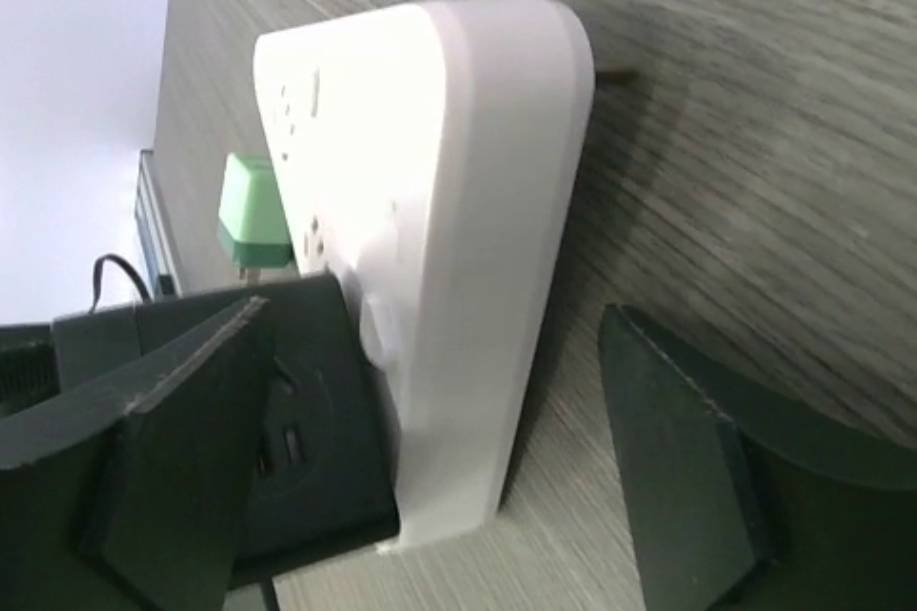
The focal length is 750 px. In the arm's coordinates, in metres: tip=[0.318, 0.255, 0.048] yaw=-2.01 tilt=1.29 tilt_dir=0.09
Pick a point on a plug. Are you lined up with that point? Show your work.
Plug: at (312, 431)
Going straight down, the gripper lands at: (434, 319)
Error right in the picture ≈ -0.015 m
Error up in the picture ≈ -0.022 m
Picture right, in the arm's axes = (cos(yaw), sin(yaw)) = (cos(-2.01), sin(-2.01)) = (-0.425, -0.905)
Picture up, in the arm's axes = (-sin(yaw), cos(yaw)) = (0.905, -0.425)
Move = error right × picture right + error up × picture up = -0.015 × (-0.425, -0.905) + (-0.022) × (0.905, -0.425) = (-0.014, 0.023) m
Goal = tip + move = (0.318, 0.255) + (-0.014, 0.023) = (0.304, 0.278) m
Length of the move = √((-0.014)² + 0.023²) = 0.027 m
Lined up (within 0.02 m)? 0.027 ≥ 0.02, so no
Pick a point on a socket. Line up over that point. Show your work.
Socket: at (474, 231)
Going straight down, the gripper lands at: (434, 319)
Error right in the picture ≈ 0.020 m
Error up in the picture ≈ 0.016 m
Picture right, in the arm's axes = (cos(yaw), sin(yaw)) = (cos(-2.01), sin(-2.01)) = (-0.425, -0.905)
Picture up, in the arm's axes = (-sin(yaw), cos(yaw)) = (0.905, -0.425)
Move = error right × picture right + error up × picture up = 0.020 × (-0.425, -0.905) + 0.016 × (0.905, -0.425) = (0.006, -0.025) m
Goal = tip + move = (0.318, 0.255) + (0.006, -0.025) = (0.324, 0.230) m
Length of the move = √(0.006² + (-0.025)²) = 0.026 m
Lined up to begin with (within 0.02 m)? 0.026 ≥ 0.02, so no
